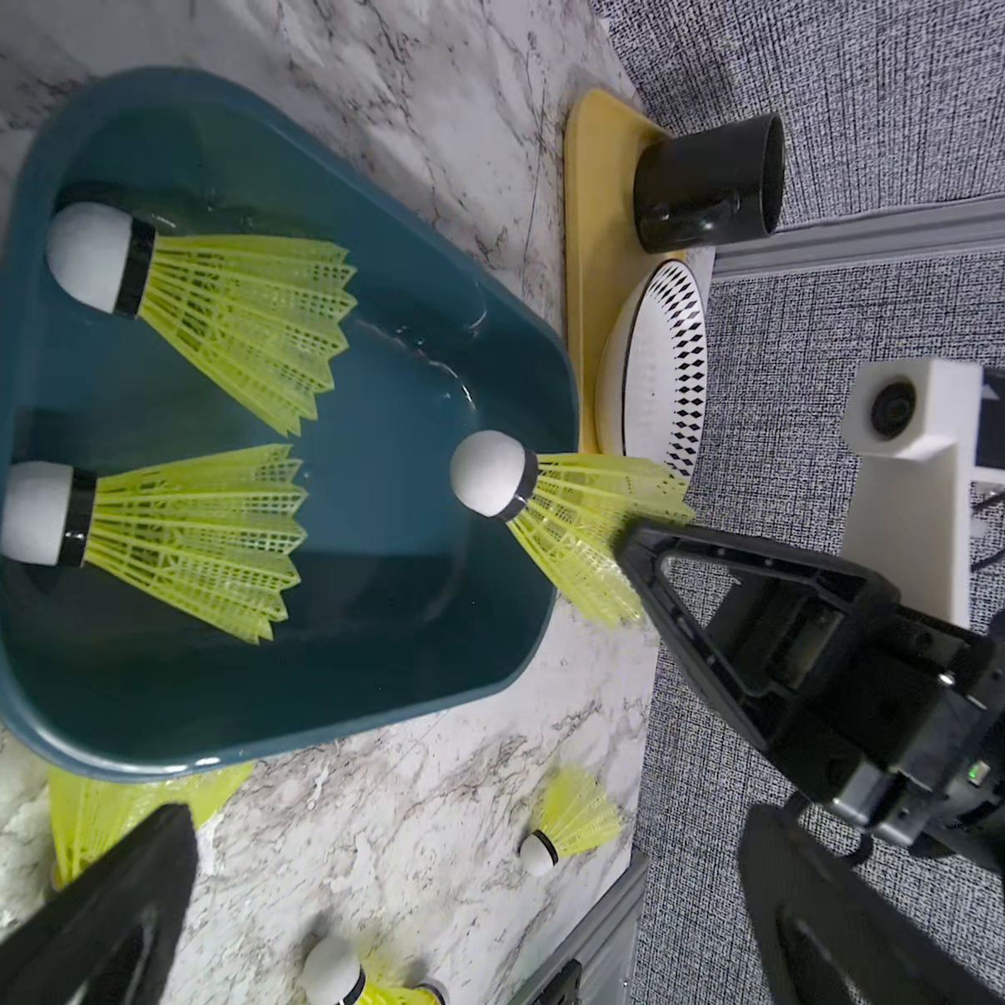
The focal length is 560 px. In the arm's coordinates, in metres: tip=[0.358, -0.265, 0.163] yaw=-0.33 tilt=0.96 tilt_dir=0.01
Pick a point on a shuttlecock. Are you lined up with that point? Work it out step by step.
Shuttlecock: pixel (248, 301)
Where the gripper would land if lowered straight down: (95, 628)
Error right in the picture ≈ 0.035 m
Error up in the picture ≈ 0.093 m
Picture right, in the arm's axes = (cos(yaw), sin(yaw)) = (cos(-0.33), sin(-0.33)) = (0.946, -0.324)
Picture up, in the arm's axes = (-sin(yaw), cos(yaw)) = (0.324, 0.946)
Move = error right × picture right + error up × picture up = 0.035 × (0.946, -0.324) + 0.093 × (0.324, 0.946) = (0.063, 0.077) m
New position = tip + move = (0.358, -0.265) + (0.063, 0.077) = (0.421, -0.188) m
Distance to move = √(0.063² + 0.077²) = 0.099 m
Lined up (within 0.02 m)? 0.099 ≥ 0.02, so no
